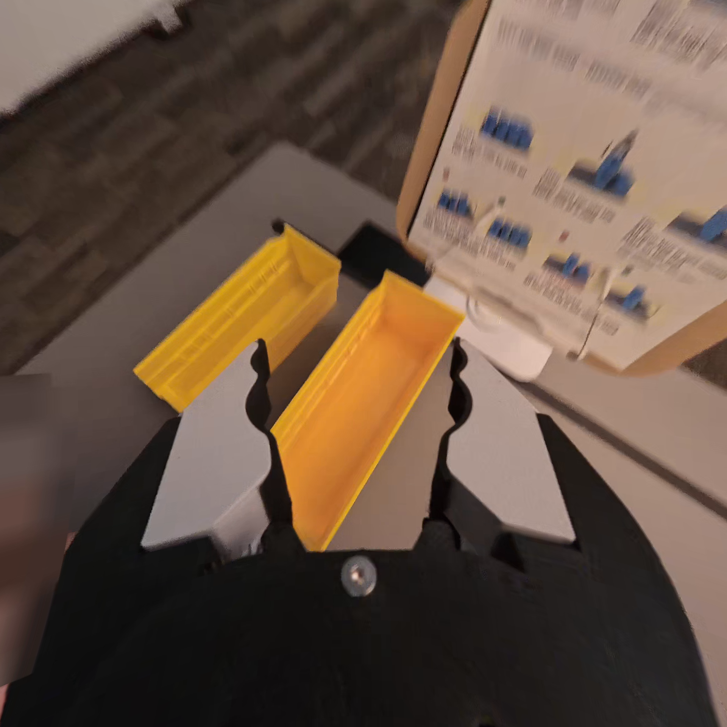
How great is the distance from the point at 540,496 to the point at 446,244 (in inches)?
13.51

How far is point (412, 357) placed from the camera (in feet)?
1.465

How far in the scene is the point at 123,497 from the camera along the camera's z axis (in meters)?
0.066

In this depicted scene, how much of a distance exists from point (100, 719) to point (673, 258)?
0.391m

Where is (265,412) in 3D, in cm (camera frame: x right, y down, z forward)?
(-3.5, 1.7, 10.9)

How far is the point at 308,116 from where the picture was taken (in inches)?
67.80

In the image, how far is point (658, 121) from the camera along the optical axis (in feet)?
0.719

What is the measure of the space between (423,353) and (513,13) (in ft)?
1.078

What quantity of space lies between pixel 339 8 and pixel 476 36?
281.8 centimetres

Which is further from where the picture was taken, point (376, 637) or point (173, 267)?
point (173, 267)

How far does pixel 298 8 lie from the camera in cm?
207.0

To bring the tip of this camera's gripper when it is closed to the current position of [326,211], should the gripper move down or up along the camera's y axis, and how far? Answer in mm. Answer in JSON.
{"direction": "up", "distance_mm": 278}

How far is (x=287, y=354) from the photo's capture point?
485 mm

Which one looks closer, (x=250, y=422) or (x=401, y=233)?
(x=250, y=422)

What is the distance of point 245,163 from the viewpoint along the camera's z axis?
5.282 ft

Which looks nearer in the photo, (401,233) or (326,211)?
(401,233)

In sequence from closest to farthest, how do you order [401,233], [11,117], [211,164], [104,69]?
[401,233] → [211,164] → [11,117] → [104,69]

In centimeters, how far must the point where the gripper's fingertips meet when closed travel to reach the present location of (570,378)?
45.8

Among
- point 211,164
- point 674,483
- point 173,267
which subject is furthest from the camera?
point 211,164

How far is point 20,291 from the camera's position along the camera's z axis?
1.373 m

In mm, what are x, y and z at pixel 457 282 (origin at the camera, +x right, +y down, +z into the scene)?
(114, -98, 369)

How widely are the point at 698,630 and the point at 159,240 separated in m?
1.979

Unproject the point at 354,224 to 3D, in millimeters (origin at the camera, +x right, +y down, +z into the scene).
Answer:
(-17, -260, 571)

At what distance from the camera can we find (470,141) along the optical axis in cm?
28.9

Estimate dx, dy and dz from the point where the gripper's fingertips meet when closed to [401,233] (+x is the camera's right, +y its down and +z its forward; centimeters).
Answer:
(5.0, -15.4, 24.1)

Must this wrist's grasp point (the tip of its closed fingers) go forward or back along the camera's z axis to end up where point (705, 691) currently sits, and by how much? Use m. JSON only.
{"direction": "back", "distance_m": 0.111}

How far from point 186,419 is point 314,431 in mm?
345
